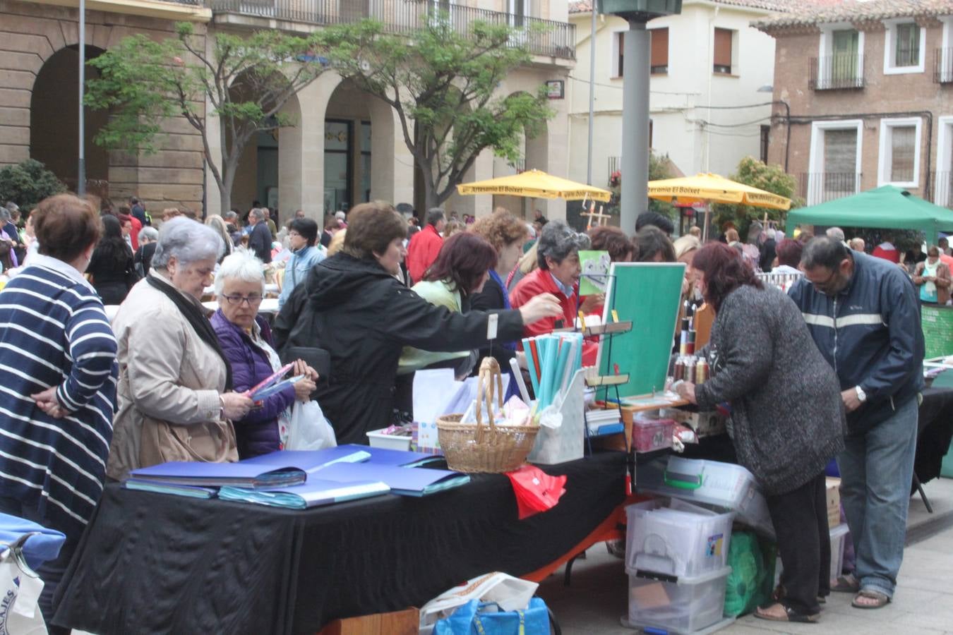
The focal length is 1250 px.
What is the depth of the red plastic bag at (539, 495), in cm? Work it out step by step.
Edges: (514, 495), (566, 478)
True size ~ 20.7 cm
Apparent size = sqrt((566 - 514)**2 + (495 - 478)**2) = 55 px
Depth = focal length * true size / apparent size = 1250 * 20.7 / 55 = 470.5 cm
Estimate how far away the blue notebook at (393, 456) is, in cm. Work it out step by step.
Edges: (343, 449), (445, 459)
True size ~ 38.4 cm
Apparent size = sqrt((445 - 343)**2 + (459 - 449)**2) = 102 px
Depth = focal length * true size / apparent size = 1250 * 38.4 / 102 = 470.6 cm
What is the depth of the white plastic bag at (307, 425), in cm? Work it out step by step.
Edges: (284, 442), (337, 442)
True size ~ 20.5 cm
Apparent size = 337 - 284 = 53 px
Depth = focal length * true size / apparent size = 1250 * 20.5 / 53 = 483.5 cm
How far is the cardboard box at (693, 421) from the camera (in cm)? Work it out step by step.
Edges: (659, 415), (726, 419)
True size ~ 32.0 cm
Apparent size = sqrt((726 - 659)**2 + (419 - 415)**2) = 67 px
Depth = focal length * true size / apparent size = 1250 * 32.0 / 67 = 597.0 cm
